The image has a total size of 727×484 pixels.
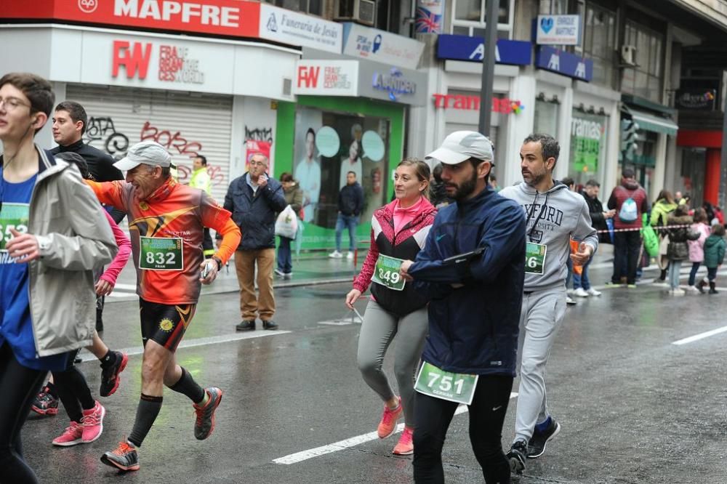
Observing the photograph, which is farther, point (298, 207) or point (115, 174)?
point (298, 207)

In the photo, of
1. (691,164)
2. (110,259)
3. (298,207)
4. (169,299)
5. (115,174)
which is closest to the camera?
(110,259)

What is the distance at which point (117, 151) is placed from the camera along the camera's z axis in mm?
20094

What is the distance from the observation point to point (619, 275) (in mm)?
18609

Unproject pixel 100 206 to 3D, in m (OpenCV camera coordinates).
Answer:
(-1.04, -0.14, 4.30)

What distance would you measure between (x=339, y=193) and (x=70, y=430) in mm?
17008

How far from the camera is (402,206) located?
6.55 metres

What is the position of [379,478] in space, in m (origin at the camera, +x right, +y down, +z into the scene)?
(0.09, 1.31, 6.01)

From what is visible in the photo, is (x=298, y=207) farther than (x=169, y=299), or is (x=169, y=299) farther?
(x=298, y=207)

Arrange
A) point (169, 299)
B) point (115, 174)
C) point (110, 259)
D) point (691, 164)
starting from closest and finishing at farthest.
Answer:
point (110, 259), point (169, 299), point (115, 174), point (691, 164)

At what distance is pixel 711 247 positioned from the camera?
1794 cm

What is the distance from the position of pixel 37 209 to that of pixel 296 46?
722 inches

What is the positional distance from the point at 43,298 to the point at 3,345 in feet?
0.77

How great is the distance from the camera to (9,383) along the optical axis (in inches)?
159

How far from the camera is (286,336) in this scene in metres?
11.4

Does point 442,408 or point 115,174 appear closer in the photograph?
point 442,408

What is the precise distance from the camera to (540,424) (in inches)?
262

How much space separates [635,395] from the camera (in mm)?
8641

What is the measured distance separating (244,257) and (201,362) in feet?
8.35

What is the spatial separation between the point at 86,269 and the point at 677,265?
14.8 m

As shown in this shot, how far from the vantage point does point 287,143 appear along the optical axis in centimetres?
2230

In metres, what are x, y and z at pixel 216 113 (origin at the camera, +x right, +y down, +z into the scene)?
(-2.86, -2.51, 21.11)

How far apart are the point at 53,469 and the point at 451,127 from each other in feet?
73.2
